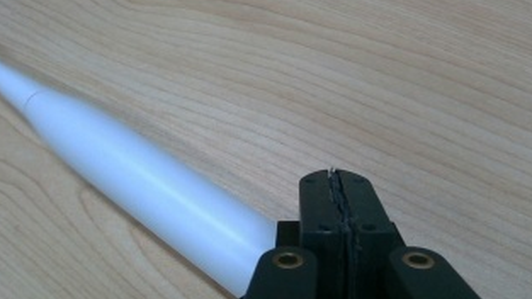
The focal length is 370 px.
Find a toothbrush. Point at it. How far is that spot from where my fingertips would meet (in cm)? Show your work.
Where the fingertips would meet: at (329, 197), depth ≈ 11.2 cm
Toothbrush: at (216, 231), depth ≈ 10.1 cm
Ahead = object depth - fingertip depth = 10.1 - 11.2 = -1.1 cm
Right of the fingertips ≈ -3.2 cm
Down from the fingertips ≈ 0.9 cm
Straight-line distance = √(ahead² + right² + down²) = √((-1.1)² + (-3.2)² + 0.9²) = 3.5 cm
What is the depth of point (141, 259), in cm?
13.1
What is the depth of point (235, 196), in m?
0.14
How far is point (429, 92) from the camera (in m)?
0.15
